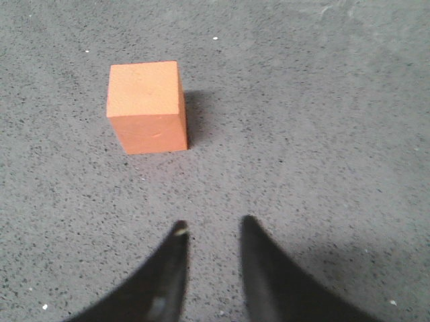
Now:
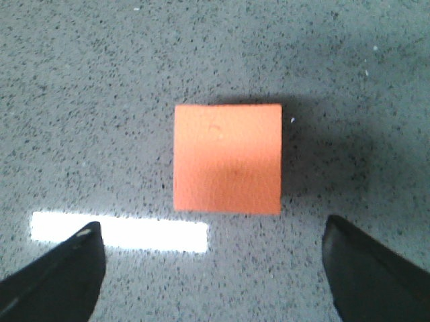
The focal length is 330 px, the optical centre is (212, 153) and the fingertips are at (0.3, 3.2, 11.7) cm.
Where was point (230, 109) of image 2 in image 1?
[145, 64]
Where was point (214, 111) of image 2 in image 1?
[135, 65]
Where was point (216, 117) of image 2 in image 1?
[136, 68]
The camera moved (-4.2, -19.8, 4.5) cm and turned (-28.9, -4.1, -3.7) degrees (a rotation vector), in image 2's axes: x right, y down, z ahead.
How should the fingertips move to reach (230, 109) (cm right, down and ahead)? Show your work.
Same point in image 1: (145, 64)
Lens distortion: small
Without the rotation = (145, 64) rotated by (28.9, 4.1, 3.7) degrees = (166, -168)
Parallax in y = -168 - 109 = -277 px
Pixels from centre = -168 - 153 = -321 px
Depth = (focal length * move down - pixels from centre * move ahead) / parallax = (330 * (-19.8) - (-321) * 4.5) / (-277) = (-6534 - (-1444.5)) / (-277) = -5089.5 / (-277) = 18.4 cm
Right of the camera = (x - centre x) * depth / focal length = (230 - 212) * 18.4 / 330 = 1.0 cm
Down from the camera = (y - centre y) * depth / focal length = (109 - 153) * 18.4 / 330 = -2.5 cm
Offset = (right, down, depth) - fingertips = (1.0, -2.5, 18.4) - (0.3, 3.2, 11.7) = (0.7, -5.7, 6.7) cm
Is that point where the fingertips would close? no
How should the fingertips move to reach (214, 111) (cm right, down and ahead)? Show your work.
Same point in image 1: (135, 65)
Lens distortion: small
Without the rotation = (135, 65) rotated by (28.9, 4.1, 3.7) degrees = (153, -166)
Parallax in y = -166 - 111 = -277 px
Pixels from centre = -166 - 153 = -319 px
Depth = (focal length * move down - pixels from centre * move ahead) / parallax = (330 * (-19.8) - (-319) * 4.5) / (-277) = (-6534 - (-1435.5)) / (-277) = -5098.5 / (-277) = 18.4 cm
Right of the camera = (x - centre x) * depth / focal length = (214 - 212) * 18.4 / 330 = 0.1 cm
Down from the camera = (y - centre y) * depth / focal length = (111 - 153) * 18.4 / 330 = -2.3 cm
Offset = (right, down, depth) - fingertips = (0.1, -2.3, 18.4) - (0.3, 3.2, 11.7) = (-0.2, -5.5, 6.7) cm
Is that point where the fingertips would close? no
